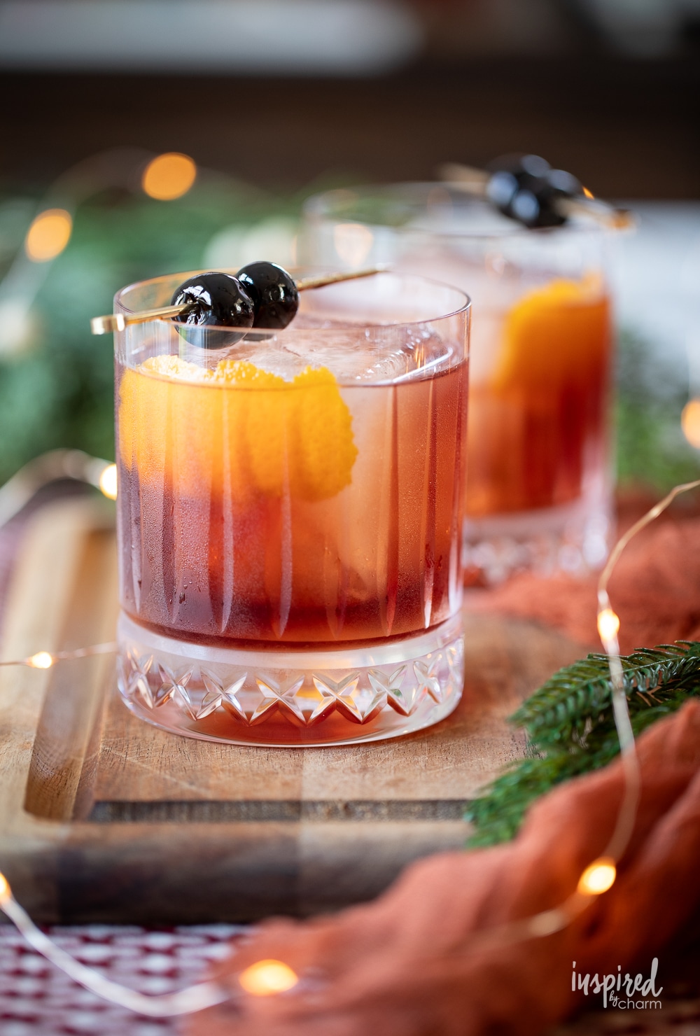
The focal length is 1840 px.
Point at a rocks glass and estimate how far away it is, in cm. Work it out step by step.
Pixel: (293, 514)
Edges: (268, 742), (318, 290)
Size in the image = sqrt((318 - 268)^2 + (742 - 290)^2) = 455 px
Physical size ≈ 10.3 cm
Distance from the camera = focal length * physical size / size in the image = 1840 * 10.3 / 455 = 41.7 cm
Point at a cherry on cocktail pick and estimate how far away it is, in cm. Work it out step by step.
Pixel: (231, 302)
Edges: (90, 328), (386, 269)
Size in the image = sqrt((386 - 90)^2 + (328 - 269)^2) = 302 px
Physical size ≈ 6.7 cm
Distance from the camera = focal length * physical size / size in the image = 1840 * 6.7 / 302 = 40.8 cm
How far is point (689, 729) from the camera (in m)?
0.390
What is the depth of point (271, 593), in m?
0.413
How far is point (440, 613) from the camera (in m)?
0.437
